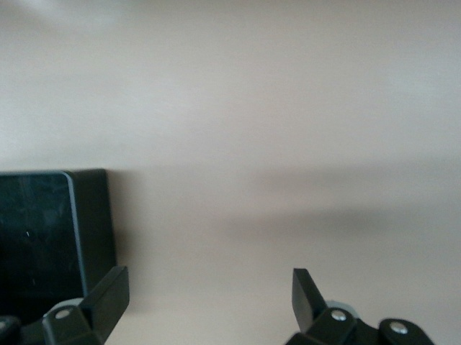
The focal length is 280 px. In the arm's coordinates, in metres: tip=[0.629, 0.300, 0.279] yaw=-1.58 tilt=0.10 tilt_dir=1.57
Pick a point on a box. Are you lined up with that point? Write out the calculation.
Box: pixel (43, 230)
Spot straight below the gripper: (241, 191)
Offset right in the picture ≈ -0.337 m
Offset up in the picture ≈ -0.070 m
Picture right, in the arm's axes = (cos(yaw), sin(yaw)) = (cos(-1.58), sin(-1.58)) = (-0.009, -1.000)
Picture up, in the arm's axes = (-sin(yaw), cos(yaw)) = (1.000, -0.009)
Move = offset right × picture right + offset up × picture up = -0.337 × (-0.009, -1.000) + (-0.070) × (1.000, -0.009) = (-0.067, 0.338) m
Goal = tip + move = (0.629, 0.300) + (-0.067, 0.338) = (0.562, 0.638) m
Length of the move = √((-0.067)² + 0.338²) = 0.345 m
Lined up (within 0.02 m)? 0.345 ≥ 0.02, so no
